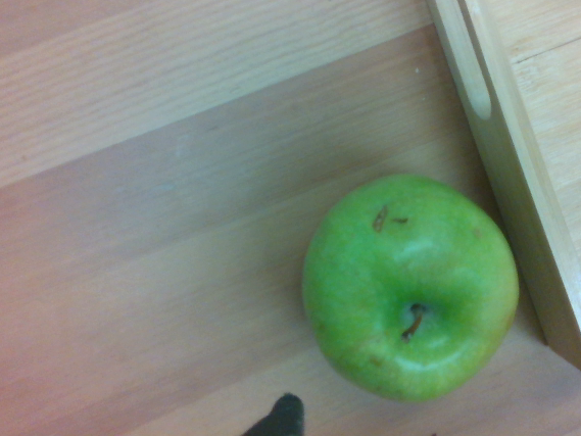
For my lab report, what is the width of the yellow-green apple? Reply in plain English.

The yellow-green apple: about 6 cm.

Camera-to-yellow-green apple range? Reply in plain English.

About 18 cm.

